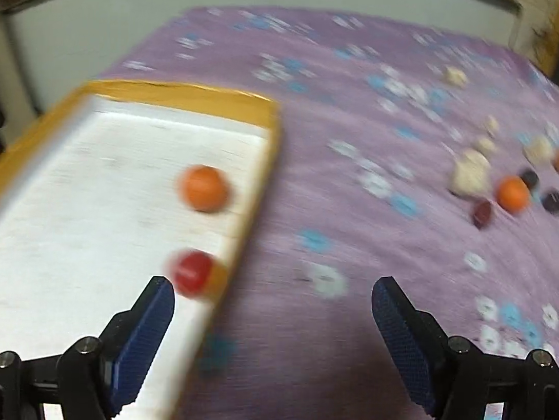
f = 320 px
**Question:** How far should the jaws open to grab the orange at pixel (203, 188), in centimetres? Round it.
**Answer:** Around 3 cm.

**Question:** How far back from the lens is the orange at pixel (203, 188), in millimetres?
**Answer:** Around 202 mm.

